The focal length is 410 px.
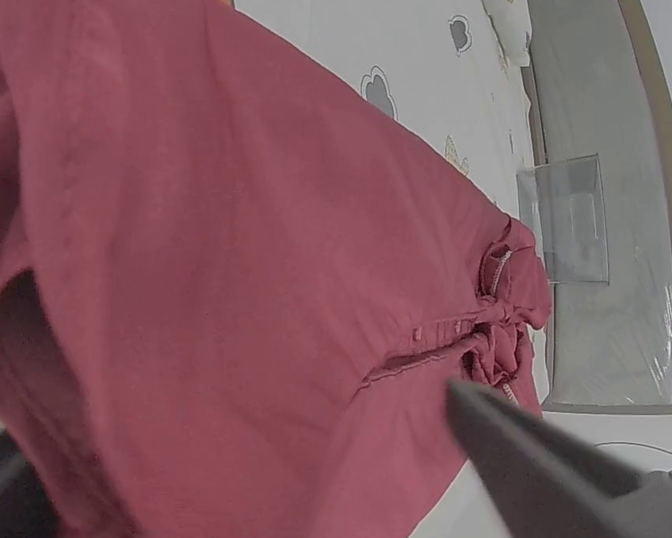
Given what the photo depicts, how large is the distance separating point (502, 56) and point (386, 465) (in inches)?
31.42

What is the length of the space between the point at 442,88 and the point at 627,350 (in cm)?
92.8

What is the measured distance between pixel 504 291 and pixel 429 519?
0.21 metres

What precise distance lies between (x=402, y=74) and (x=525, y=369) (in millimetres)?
315

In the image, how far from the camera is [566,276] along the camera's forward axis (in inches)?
26.99

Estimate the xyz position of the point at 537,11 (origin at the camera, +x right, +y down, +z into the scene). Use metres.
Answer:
(0.678, -0.782, 1.095)

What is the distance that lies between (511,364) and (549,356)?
0.75 metres

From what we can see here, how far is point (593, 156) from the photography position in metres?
0.65

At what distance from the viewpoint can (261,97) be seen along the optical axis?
11.2 centimetres

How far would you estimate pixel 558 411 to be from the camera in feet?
3.26

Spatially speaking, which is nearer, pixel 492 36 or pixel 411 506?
pixel 411 506

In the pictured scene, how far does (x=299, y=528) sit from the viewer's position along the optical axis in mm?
134

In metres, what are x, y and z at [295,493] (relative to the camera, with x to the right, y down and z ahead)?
(-0.012, 0.076, 0.133)

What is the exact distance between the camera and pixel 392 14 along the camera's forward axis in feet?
0.87

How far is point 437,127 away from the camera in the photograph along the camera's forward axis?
0.33 metres

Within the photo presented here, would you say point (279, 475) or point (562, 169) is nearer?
point (279, 475)

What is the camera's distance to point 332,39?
193mm

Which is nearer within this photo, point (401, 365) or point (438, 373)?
point (401, 365)

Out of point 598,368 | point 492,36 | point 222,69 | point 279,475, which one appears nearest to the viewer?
point 222,69

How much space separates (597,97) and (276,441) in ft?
4.14

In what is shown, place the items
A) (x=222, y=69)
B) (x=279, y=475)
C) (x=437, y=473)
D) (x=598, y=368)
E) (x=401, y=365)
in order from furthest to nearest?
(x=598, y=368) → (x=437, y=473) → (x=401, y=365) → (x=279, y=475) → (x=222, y=69)

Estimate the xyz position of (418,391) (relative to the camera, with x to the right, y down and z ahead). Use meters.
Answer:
(0.047, 0.071, 0.239)

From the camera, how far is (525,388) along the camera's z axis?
40.7 centimetres
